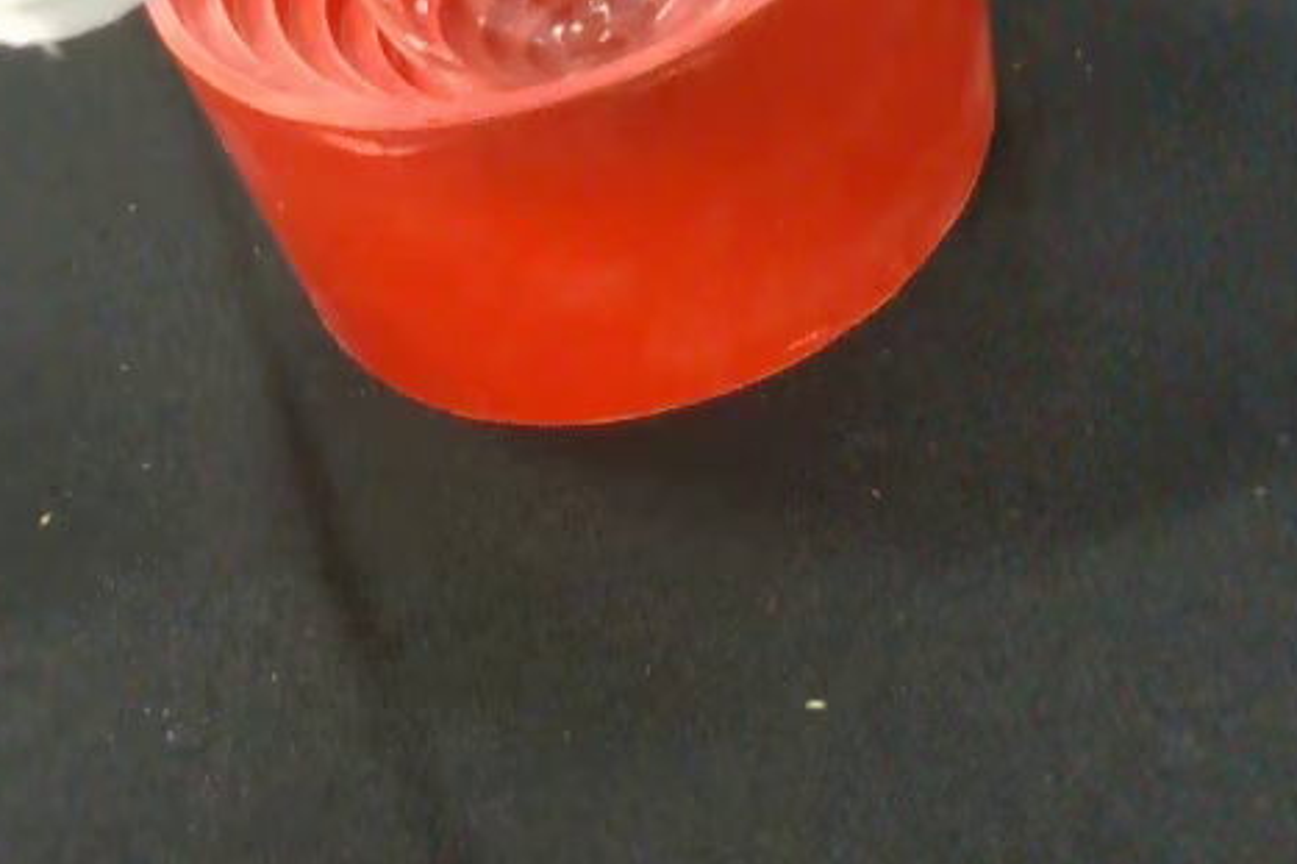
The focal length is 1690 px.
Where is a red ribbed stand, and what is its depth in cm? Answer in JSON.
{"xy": [615, 240], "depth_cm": 17.9}
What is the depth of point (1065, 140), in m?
0.20
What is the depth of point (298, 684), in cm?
19.5
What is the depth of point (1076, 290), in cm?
19.2
